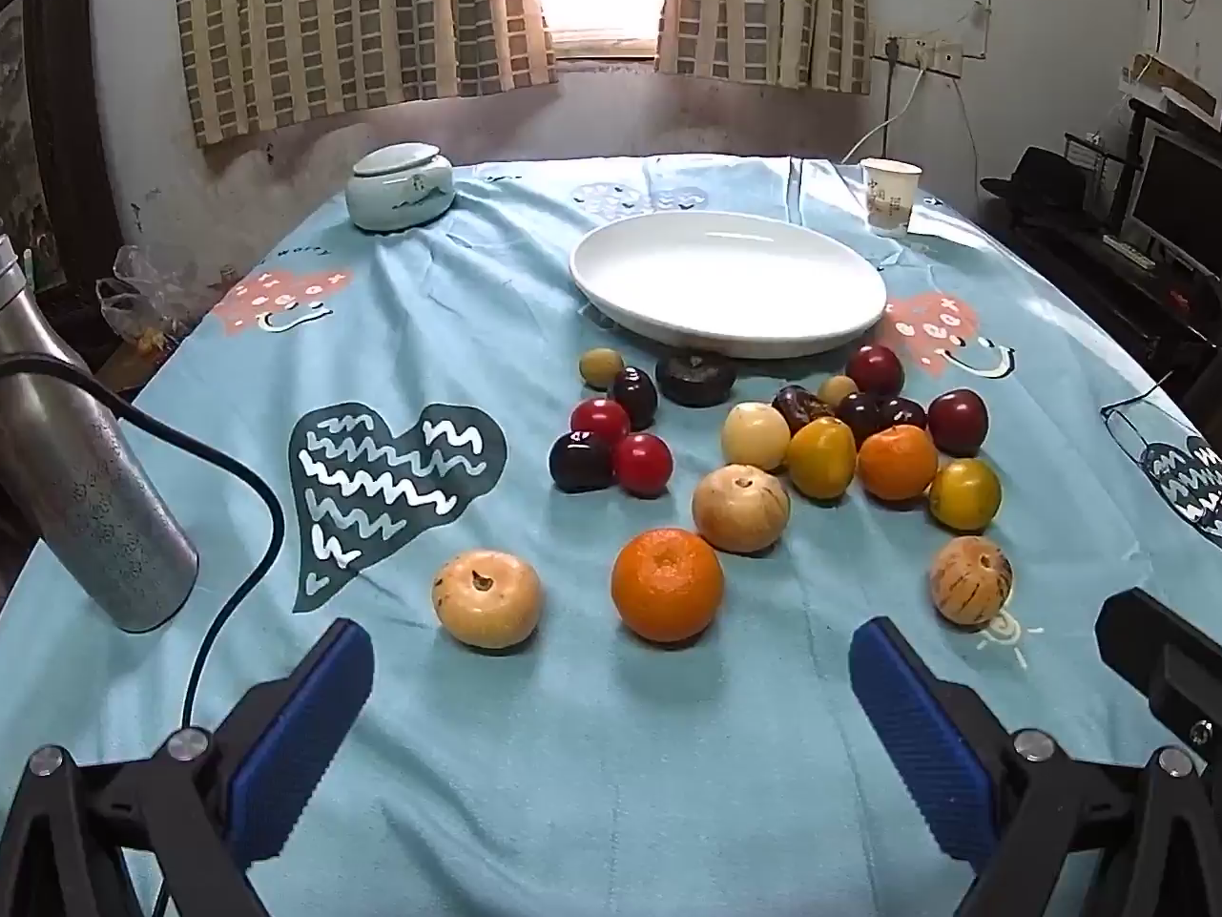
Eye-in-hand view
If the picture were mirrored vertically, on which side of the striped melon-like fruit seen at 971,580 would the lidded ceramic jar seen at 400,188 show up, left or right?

left

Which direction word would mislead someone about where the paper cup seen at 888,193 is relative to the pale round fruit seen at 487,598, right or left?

left

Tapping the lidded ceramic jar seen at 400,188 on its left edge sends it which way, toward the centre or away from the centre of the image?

toward the centre

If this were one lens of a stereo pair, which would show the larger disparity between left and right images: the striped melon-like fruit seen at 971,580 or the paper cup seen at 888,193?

the striped melon-like fruit

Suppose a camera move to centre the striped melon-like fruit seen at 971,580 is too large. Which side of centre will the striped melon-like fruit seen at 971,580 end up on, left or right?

left

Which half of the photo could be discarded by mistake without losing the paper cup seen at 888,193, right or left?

left

